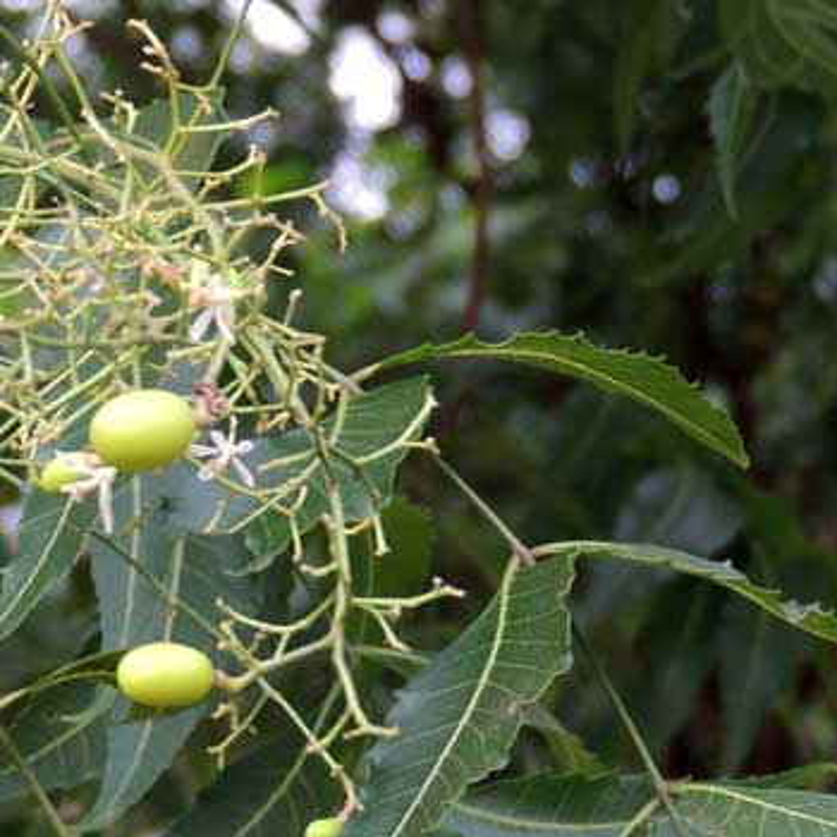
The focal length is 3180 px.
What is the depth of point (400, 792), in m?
0.422
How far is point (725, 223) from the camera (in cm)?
68.4
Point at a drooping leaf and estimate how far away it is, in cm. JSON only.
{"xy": [436, 756], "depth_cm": 42.5}
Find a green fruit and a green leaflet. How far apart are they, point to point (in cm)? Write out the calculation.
Green fruit: at (142, 431), depth ≈ 38.5 cm
Green leaflet: at (764, 601), depth ≈ 44.4 cm
Difference across the image ≈ 8.1 cm
Depth difference = 44.4 - 38.5 = 5.9 cm
Total distance = √(difference across the image² + depth difference²) = √(8.1² + 5.9²) = 10.0 cm
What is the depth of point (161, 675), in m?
0.410
